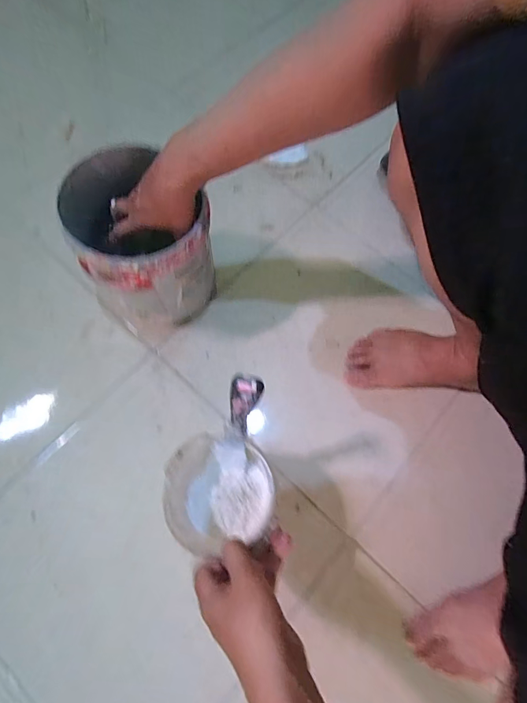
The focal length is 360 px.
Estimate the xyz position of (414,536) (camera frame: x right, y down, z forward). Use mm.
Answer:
(211, 259, 510)

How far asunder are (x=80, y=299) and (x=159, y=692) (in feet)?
1.831

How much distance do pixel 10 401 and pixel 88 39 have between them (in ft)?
3.044

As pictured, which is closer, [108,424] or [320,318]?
[108,424]

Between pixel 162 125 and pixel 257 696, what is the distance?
1068mm

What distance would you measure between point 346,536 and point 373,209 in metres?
0.565

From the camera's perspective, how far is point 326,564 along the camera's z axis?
0.489 m

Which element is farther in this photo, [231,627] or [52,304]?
[52,304]

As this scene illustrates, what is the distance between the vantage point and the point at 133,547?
505 mm

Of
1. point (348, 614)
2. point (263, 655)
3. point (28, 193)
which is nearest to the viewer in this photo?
point (263, 655)

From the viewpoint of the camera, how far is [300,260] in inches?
25.56

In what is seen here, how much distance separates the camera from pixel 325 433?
1.827 ft

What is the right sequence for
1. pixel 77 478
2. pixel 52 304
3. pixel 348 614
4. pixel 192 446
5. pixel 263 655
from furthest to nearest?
pixel 52 304
pixel 77 478
pixel 348 614
pixel 192 446
pixel 263 655

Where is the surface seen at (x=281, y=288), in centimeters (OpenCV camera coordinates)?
(3.0, -10.7, 62.1)

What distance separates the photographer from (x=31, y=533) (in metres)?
0.497

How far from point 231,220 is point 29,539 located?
578 mm

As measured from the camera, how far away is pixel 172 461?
408mm

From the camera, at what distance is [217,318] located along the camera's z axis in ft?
1.957

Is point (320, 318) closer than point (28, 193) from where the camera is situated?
Yes

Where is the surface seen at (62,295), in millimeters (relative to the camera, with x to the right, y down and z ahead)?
(-334, -93, 603)

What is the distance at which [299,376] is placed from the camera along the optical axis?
0.586 metres

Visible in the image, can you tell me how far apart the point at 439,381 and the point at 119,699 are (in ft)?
1.927

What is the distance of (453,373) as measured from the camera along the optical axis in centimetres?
51.9
